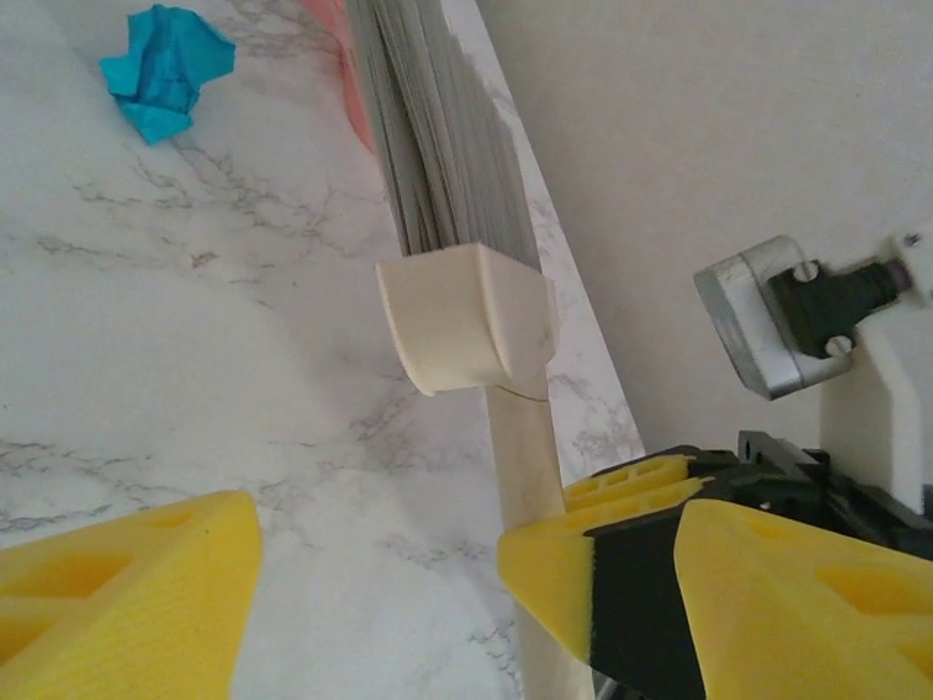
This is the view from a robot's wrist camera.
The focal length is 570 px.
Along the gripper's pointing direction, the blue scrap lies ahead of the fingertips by 20.3 cm.
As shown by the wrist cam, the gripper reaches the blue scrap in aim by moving up.
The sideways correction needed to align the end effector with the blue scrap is 12.8 cm left.
